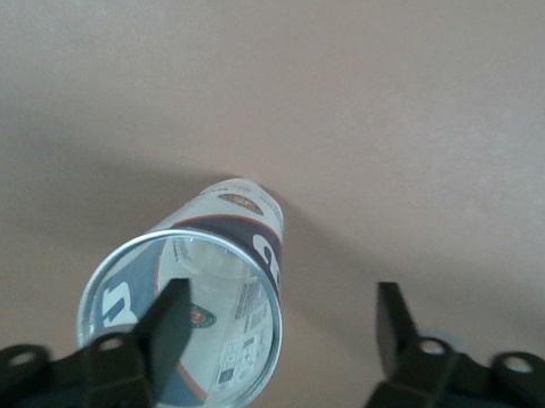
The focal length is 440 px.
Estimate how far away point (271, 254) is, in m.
0.220
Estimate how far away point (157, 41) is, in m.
0.361
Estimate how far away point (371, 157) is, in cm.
37.3
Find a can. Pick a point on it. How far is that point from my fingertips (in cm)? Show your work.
Where the fingertips would meet: pixel (283, 316), depth ≈ 16.4 cm
Can: pixel (220, 242), depth ≈ 18.9 cm
Ahead = object depth - fingertip depth = 18.9 - 16.4 = 2.5 cm
Right of the fingertips ≈ -2.9 cm
Down from the fingertips ≈ -2.3 cm
Distance = sqrt(ahead^2 + right^2 + down^2) = sqrt(2.5^2 + (-2.9)^2 + (-2.3)^2) = 4.5 cm
